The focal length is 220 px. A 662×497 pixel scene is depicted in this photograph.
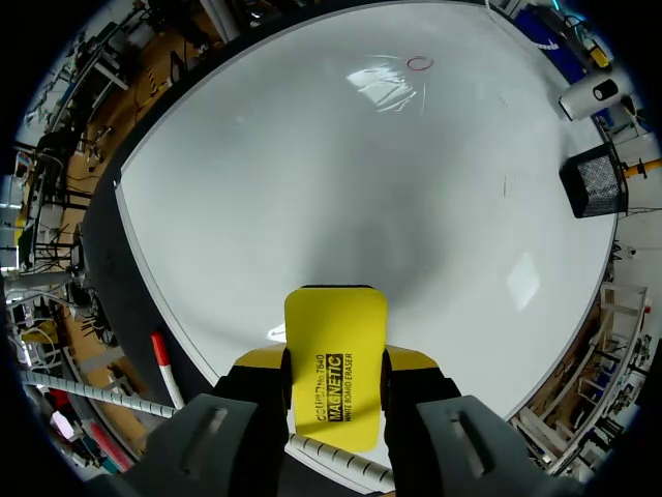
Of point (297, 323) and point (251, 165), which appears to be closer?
point (297, 323)

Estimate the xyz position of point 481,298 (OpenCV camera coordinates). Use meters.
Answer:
(0.128, 0.040, 0.159)

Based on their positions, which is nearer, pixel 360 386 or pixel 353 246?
pixel 360 386

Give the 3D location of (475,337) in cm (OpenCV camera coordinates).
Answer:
(12.7, 7.6, 15.9)

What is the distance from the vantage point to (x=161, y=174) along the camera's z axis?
0.165 meters

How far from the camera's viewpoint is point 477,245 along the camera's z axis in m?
0.159

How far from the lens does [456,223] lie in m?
0.159

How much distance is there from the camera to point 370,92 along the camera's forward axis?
0.160m

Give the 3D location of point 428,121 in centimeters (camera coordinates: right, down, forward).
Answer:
(8.4, -11.9, 15.9)

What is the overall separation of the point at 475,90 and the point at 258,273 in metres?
0.297

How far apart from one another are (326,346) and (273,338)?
0.092 m

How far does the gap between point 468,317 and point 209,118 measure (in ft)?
1.024

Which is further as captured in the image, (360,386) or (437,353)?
(437,353)

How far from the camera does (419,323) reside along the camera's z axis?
6.32 inches

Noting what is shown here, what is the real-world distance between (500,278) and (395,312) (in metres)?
0.107

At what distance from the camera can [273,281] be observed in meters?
0.163

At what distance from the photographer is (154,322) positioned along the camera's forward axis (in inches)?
6.67

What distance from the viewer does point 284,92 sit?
0.531ft

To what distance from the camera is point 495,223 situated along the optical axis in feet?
0.519

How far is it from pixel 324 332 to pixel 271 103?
0.197 meters

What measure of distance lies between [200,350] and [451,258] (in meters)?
0.242
